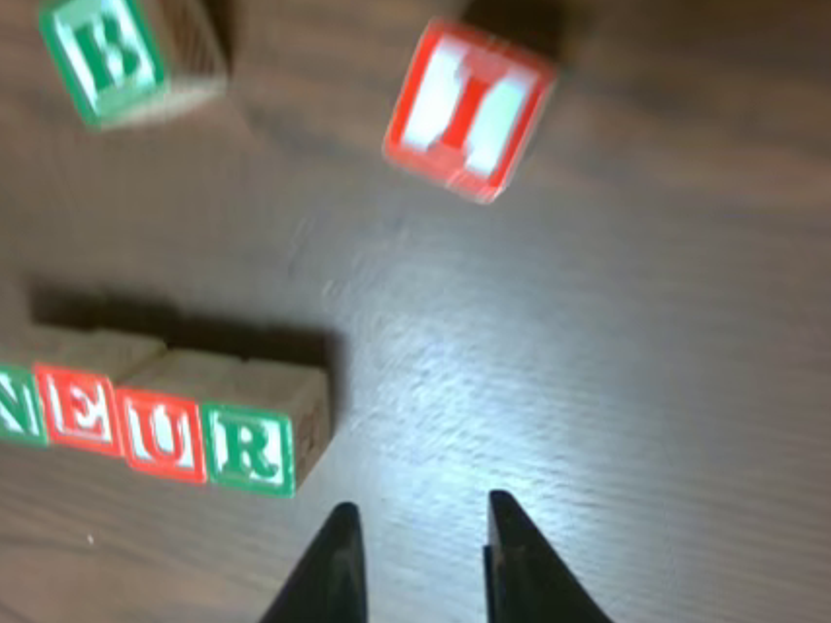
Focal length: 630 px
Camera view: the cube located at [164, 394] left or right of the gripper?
left

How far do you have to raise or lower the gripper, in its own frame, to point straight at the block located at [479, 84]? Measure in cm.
up 6.0 centimeters

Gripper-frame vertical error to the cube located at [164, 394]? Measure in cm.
down 3.2 centimeters

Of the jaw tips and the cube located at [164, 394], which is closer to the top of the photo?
the cube located at [164, 394]

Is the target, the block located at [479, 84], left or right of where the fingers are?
right

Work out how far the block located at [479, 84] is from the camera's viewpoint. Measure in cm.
13.7 centimeters

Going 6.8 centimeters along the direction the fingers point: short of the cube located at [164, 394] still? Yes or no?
yes

